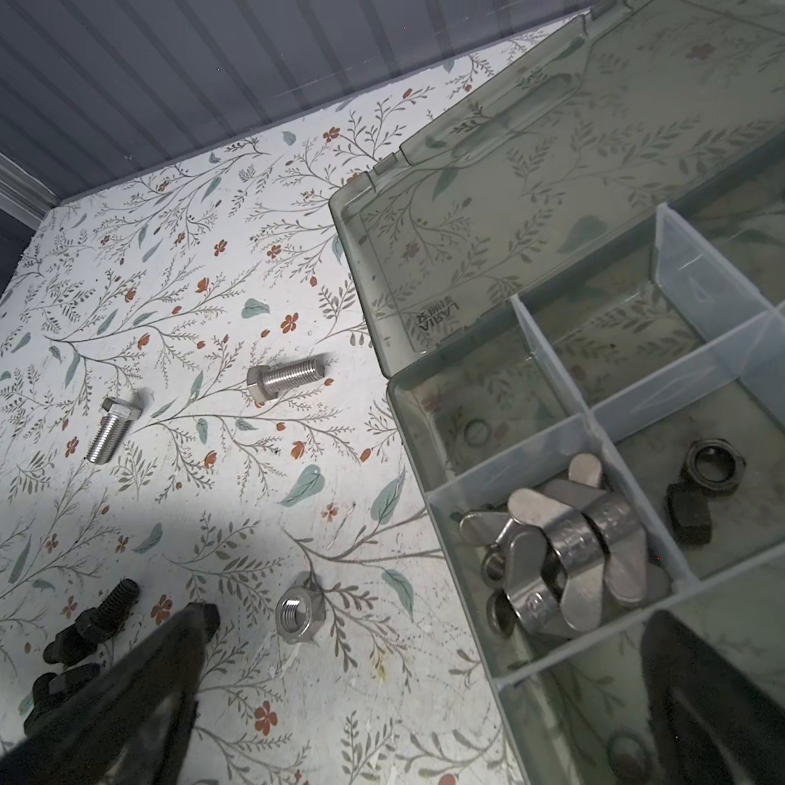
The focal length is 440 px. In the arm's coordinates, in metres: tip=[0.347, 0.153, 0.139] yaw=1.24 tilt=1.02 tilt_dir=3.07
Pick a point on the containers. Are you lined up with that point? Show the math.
Containers: pixel (770, 476)
Spot straight below the gripper: (514, 634)
Offset right in the image ≈ 0.109 m
Offset up in the image ≈ 0.054 m
Image right, in the arm's axes = (cos(yaw), sin(yaw)) = (cos(1.24), sin(1.24)) = (0.325, 0.946)
Image up, in the arm's axes = (-sin(yaw), cos(yaw)) = (-0.946, 0.325)
Move = offset right × image right + offset up × image up = 0.109 × (0.325, 0.946) + 0.054 × (-0.946, 0.325) = (-0.016, 0.121) m
Goal = tip + move = (0.347, 0.153) + (-0.016, 0.121) = (0.331, 0.274) m
Distance to move = √((-0.016)² + 0.121²) = 0.122 m
Lined up (within 0.02 m)? 0.122 ≥ 0.02, so no
